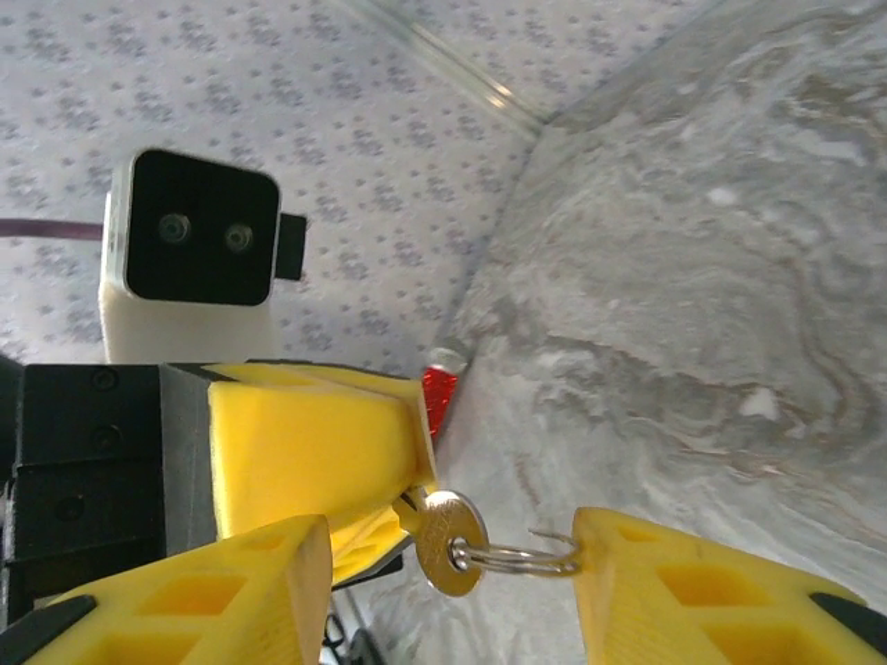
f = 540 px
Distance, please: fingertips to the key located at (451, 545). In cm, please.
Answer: 0.5
